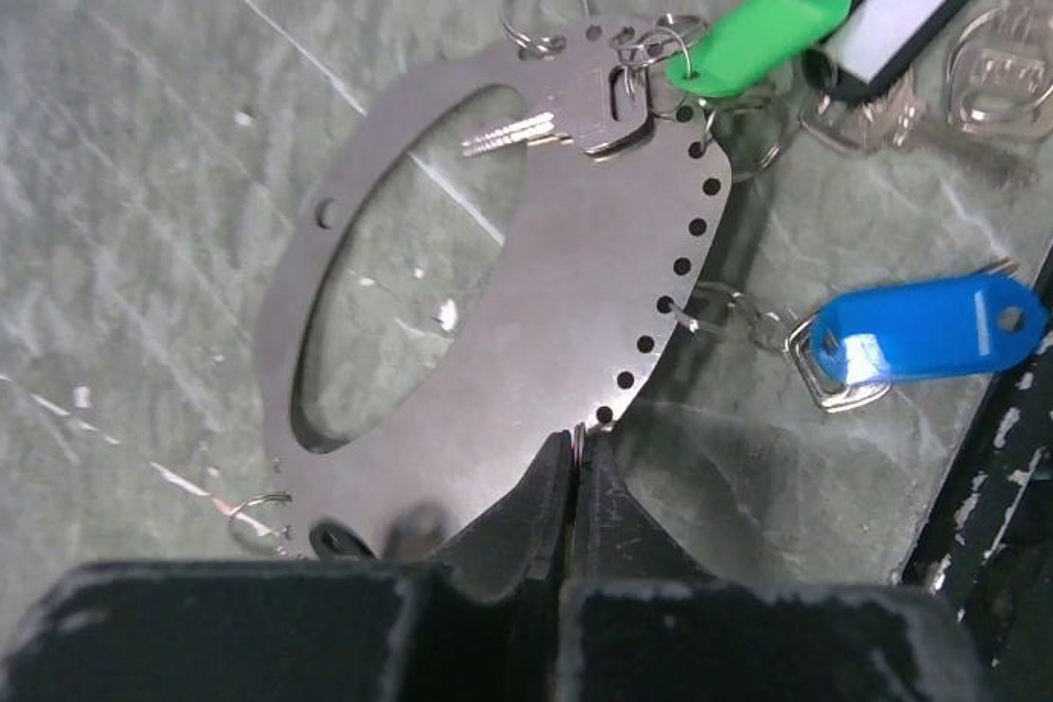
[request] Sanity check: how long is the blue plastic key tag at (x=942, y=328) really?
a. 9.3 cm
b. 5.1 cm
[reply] b
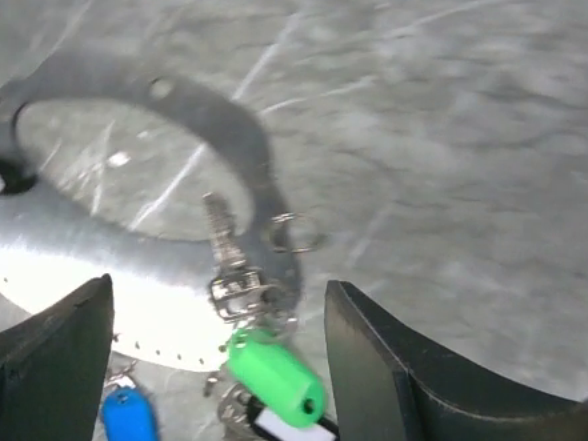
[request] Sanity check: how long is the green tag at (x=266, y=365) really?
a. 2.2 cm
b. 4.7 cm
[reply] b
